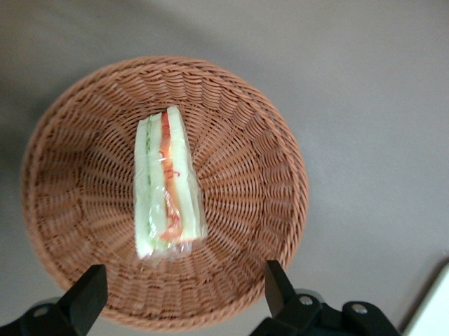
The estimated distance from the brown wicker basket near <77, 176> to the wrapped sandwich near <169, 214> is 15.2 cm.
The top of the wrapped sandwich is 12.2 cm above the table.
